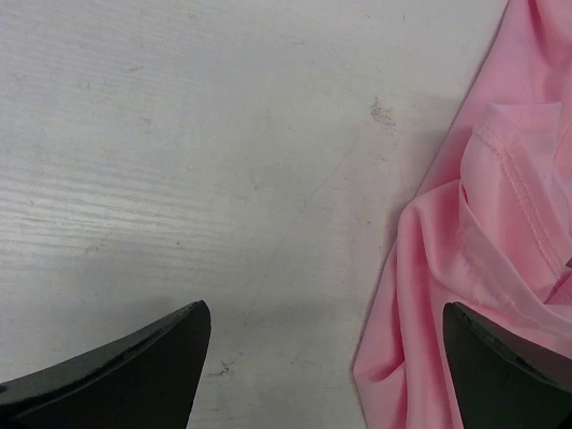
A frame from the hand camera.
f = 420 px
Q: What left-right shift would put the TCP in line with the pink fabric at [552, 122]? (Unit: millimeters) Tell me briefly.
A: 128 millimeters right, more or less.
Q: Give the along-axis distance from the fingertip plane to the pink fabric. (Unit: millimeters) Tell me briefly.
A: Close to 143 millimeters.
